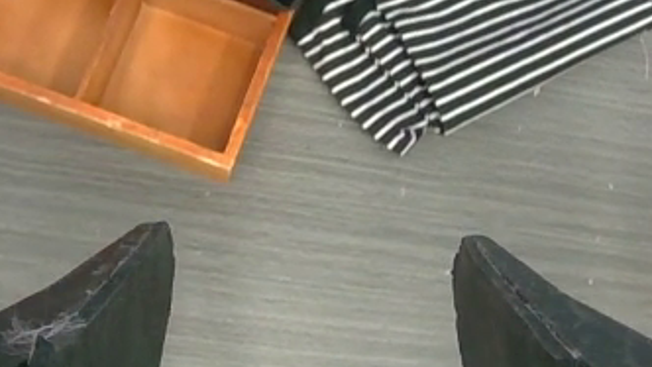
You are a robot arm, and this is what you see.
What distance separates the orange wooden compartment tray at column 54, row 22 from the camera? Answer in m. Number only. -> 0.453
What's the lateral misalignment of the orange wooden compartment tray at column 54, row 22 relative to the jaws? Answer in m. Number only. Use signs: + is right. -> -0.157
